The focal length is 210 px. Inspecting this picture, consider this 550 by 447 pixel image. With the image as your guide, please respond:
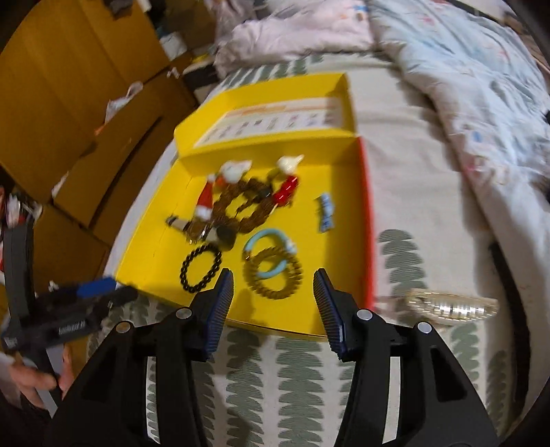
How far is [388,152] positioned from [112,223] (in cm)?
114.6

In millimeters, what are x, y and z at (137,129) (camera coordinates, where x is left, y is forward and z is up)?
(710, 893, 489)

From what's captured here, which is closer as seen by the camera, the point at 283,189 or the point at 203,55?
the point at 283,189

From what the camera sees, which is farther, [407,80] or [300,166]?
[407,80]

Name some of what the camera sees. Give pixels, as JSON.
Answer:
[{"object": "clear beaded bracelet", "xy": [450, 308]}]

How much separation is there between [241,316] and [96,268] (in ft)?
3.408

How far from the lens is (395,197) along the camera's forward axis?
0.256 m

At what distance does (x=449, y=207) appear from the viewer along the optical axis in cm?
22.1

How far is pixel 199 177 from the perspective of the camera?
40.4 cm

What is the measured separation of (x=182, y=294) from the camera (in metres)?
0.258

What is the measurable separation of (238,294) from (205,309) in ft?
0.533

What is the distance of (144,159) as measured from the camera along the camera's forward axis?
1.018 meters

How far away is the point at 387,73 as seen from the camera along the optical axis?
457 millimetres

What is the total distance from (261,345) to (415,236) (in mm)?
219

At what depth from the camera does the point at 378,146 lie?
305 mm

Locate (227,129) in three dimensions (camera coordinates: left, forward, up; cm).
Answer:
(8.8, 39.6, 18.4)

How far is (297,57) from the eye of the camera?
0.626 m

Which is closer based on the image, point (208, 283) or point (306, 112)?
point (208, 283)
